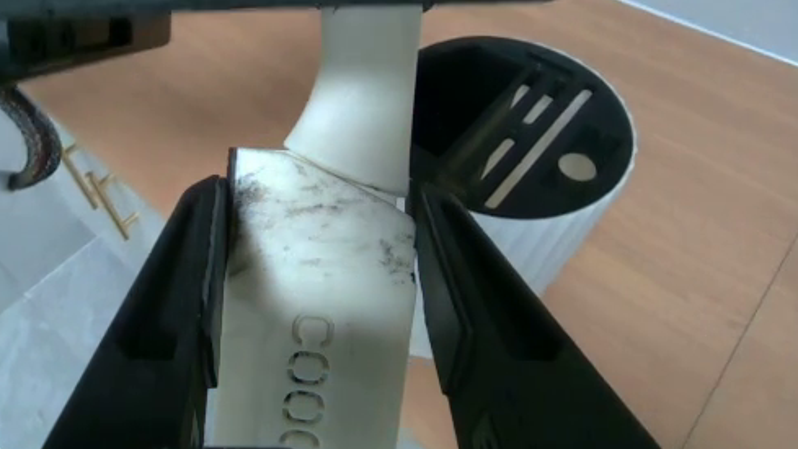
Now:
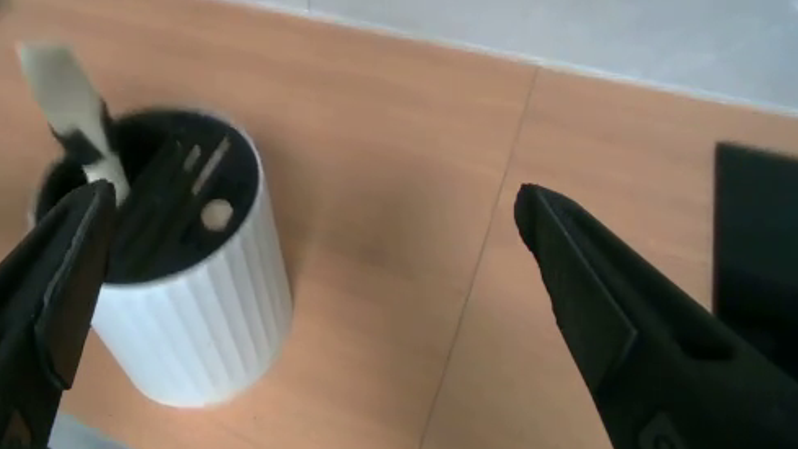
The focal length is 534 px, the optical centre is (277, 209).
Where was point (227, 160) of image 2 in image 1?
[588, 113]
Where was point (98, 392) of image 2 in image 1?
hidden
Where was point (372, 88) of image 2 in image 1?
[647, 82]
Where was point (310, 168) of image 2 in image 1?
hidden
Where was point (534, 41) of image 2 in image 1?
out of view
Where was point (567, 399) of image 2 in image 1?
out of view
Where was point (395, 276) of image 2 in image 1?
[657, 290]
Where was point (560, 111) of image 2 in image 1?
out of view
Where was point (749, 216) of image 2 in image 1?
out of view
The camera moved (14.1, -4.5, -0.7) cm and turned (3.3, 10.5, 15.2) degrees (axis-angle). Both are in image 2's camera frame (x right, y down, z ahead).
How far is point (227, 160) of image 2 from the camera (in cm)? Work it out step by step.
Match in image 1: (588, 113)
Lens distortion: small
Corrected for the turn = (588, 113) rotated by (-3.3, -10.5, -15.2) degrees = (439, 92)
Parallax in x = 439 − 227 = 212 px
Pixels from centre = 439 − 277 = 162 px
Depth = (focal length × move right − pixels from centre × move ahead) ÷ parallax = (534 × 14.1 − 162 × (-0.7)) ÷ 212 = (7529.4 − (-113.4)) ÷ 212 = 7642.8 ÷ 212 = 36.1 cm
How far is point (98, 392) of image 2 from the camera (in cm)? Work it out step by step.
Match in image 1: hidden, so can't triangulate
Estimated depth ≈ 46.8 cm
